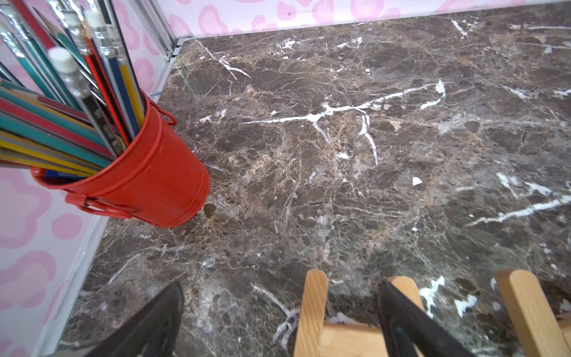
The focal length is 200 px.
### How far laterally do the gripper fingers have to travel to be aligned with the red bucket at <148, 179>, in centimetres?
left 10.9 cm

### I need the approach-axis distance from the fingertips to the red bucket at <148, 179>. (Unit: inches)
3.4 in

